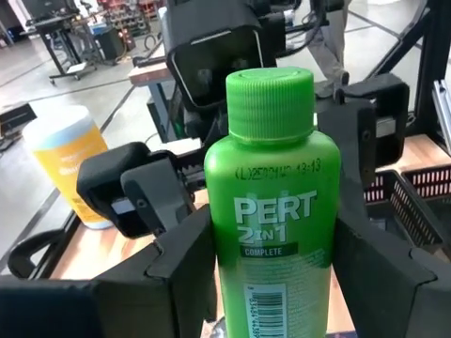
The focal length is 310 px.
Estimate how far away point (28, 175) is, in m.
2.907
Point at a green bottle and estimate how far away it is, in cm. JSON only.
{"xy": [271, 198], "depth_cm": 8.1}
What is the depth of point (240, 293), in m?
0.097
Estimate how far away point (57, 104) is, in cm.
439.2
